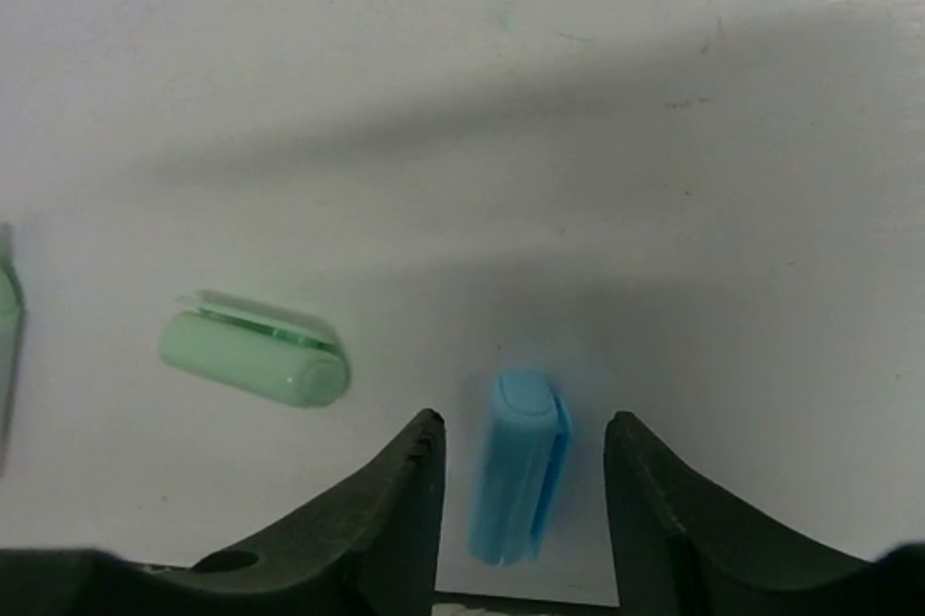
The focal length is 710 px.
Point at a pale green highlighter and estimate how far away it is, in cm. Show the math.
Location: (275, 354)
Edges: (174, 320), (347, 377)
Size in the image = √((347 - 174)² + (377 - 320)²) = 182 px
Actual size ≈ 4.3 cm
Depth = focal length × actual size / size in the image = 710 × 4.3 / 182 = 16.8 cm
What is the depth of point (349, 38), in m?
0.148
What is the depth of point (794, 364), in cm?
13.8
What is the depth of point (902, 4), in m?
0.114
